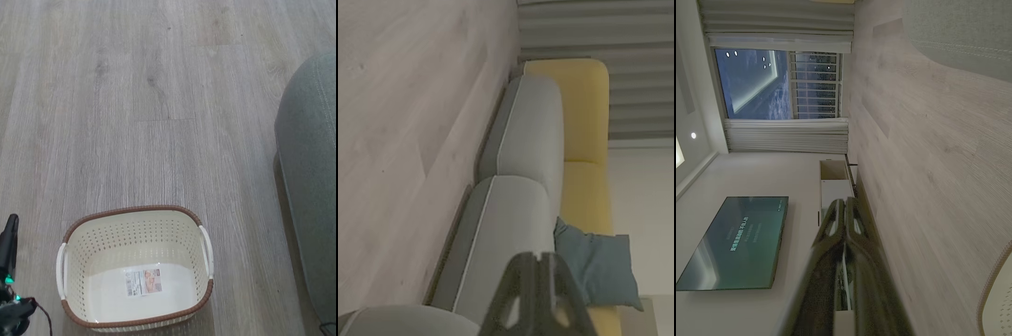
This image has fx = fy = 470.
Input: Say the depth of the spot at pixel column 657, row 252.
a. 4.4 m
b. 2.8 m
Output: b.
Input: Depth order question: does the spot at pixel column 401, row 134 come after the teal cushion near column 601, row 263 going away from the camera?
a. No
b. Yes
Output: a.
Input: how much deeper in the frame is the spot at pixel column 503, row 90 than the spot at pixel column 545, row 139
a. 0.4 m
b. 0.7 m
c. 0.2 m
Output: b.
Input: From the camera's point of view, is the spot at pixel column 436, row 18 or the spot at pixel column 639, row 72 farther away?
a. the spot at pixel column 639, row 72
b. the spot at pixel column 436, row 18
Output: a.
